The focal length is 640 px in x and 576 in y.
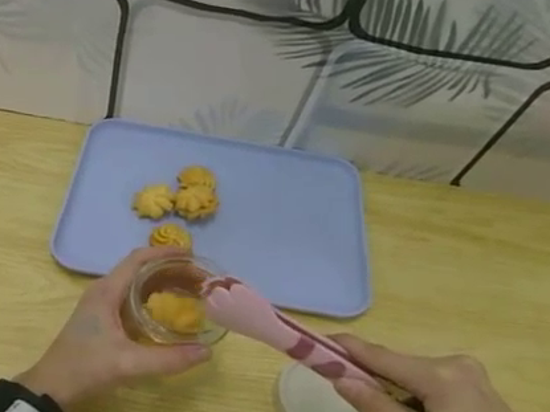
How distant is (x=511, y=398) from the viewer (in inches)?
23.85

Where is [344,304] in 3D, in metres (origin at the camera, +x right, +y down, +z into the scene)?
(0.063, 0.102, 0.623)

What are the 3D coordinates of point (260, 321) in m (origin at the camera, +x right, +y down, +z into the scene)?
(-0.010, 0.081, 0.414)

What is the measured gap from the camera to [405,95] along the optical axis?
25.74 inches

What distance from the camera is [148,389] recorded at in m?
0.512

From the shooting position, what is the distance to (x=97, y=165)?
2.085 feet

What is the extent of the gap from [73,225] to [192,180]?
0.138 meters

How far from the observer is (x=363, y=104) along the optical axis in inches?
26.09

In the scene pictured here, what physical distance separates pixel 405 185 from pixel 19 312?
1.486 ft

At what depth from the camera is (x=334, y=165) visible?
729 mm

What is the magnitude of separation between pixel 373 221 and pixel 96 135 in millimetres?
312

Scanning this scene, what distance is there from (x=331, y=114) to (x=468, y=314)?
9.79 inches

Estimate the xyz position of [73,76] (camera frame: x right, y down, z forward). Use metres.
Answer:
(-0.207, -0.149, 0.630)

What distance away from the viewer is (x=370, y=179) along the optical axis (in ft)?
2.491

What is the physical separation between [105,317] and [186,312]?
0.193 feet

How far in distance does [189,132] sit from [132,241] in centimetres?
17.6

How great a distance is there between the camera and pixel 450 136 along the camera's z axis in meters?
0.701

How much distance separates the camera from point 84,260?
0.569 meters

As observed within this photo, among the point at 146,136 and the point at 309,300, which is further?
the point at 146,136
